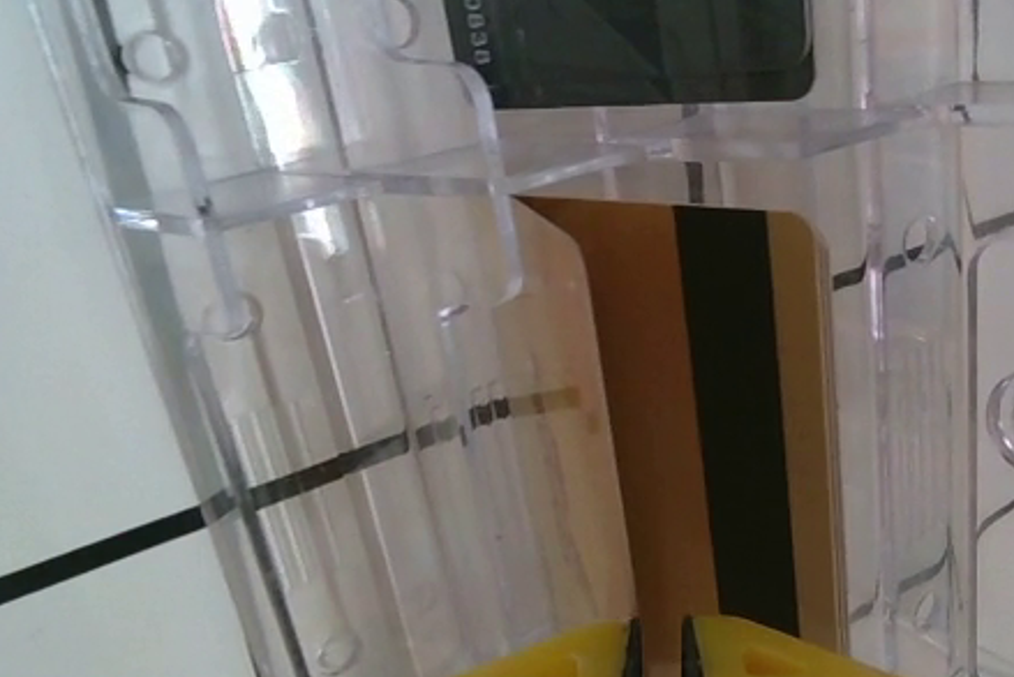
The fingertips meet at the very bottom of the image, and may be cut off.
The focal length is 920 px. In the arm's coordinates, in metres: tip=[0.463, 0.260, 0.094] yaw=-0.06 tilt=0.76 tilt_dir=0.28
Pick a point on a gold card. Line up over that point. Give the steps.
Gold card: at (680, 393)
Spot straight below the gripper: (350, 470)
Gap right in the image ≈ 0.021 m
Gap up in the image ≈ 0.020 m
Image right, in the arm's axes = (cos(yaw), sin(yaw)) = (cos(-0.06), sin(-0.06)) = (0.998, -0.060)
Image up, in the arm's axes = (-sin(yaw), cos(yaw)) = (0.060, 0.998)
Move = gap right · image right + gap up · image up = 0.021 · (0.998, -0.060) + 0.020 · (0.060, 0.998) = (0.022, 0.019) m
Goal = tip + move = (0.463, 0.260) + (0.022, 0.019) = (0.485, 0.279) m
Distance to move = √(0.022² + 0.019²) = 0.029 m
Lined up already (within 0.02 m)? 0.029 ≥ 0.02, so no
